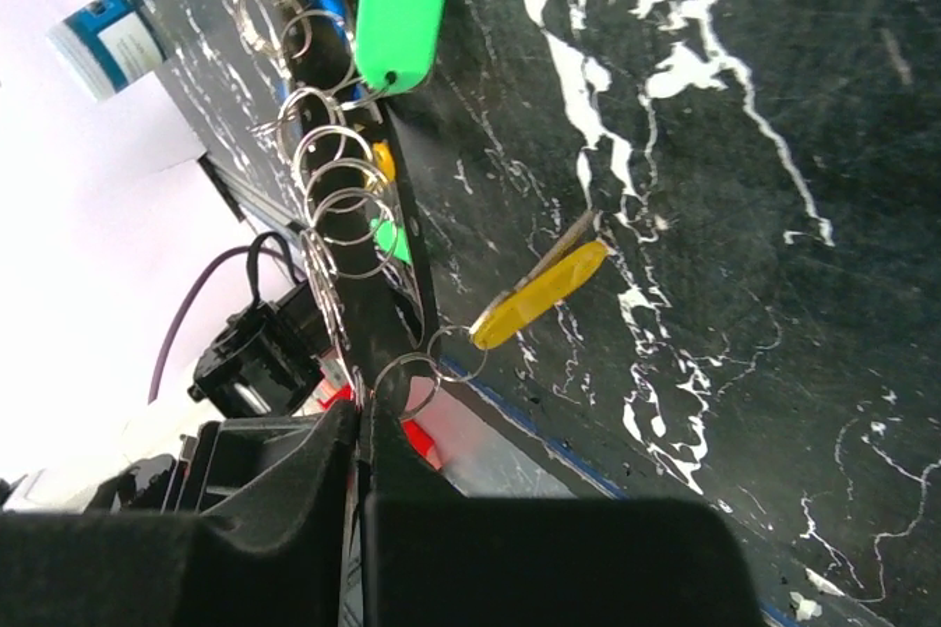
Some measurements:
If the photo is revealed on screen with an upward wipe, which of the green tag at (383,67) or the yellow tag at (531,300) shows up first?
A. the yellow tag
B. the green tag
A
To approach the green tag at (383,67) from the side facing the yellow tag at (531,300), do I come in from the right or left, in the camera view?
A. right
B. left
A
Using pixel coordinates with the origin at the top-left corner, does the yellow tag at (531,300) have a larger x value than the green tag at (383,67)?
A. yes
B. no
A
